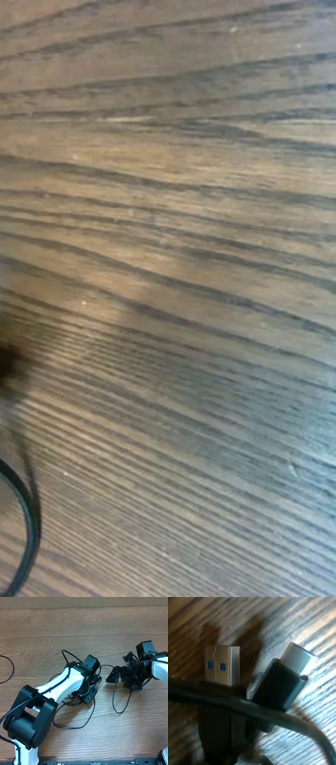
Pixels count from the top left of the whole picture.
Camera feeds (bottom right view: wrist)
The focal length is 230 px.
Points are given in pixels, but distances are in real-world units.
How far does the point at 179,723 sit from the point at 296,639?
0.175ft

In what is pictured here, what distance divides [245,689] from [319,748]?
4.8cm

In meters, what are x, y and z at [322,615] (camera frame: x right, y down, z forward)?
(0.024, -0.022, 0.080)

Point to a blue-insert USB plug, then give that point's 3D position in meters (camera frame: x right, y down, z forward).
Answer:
(220, 667), at (-0.010, -0.004, 0.070)

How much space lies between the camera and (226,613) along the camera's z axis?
7.2cm

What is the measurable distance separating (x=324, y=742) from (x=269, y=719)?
44 mm

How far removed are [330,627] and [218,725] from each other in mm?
52

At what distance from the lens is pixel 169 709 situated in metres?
0.081

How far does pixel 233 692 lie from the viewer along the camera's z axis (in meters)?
0.071

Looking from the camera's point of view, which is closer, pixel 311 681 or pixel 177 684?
pixel 177 684

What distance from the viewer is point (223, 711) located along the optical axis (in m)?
0.072

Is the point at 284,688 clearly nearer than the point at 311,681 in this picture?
Yes

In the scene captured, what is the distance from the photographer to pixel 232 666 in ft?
0.225

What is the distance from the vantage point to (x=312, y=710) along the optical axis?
0.095 meters

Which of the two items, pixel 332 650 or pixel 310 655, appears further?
pixel 332 650

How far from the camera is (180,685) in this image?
0.218 ft

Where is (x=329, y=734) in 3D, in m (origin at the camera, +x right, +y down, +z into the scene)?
(0.034, 0.024, 0.103)

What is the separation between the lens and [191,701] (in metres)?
0.067
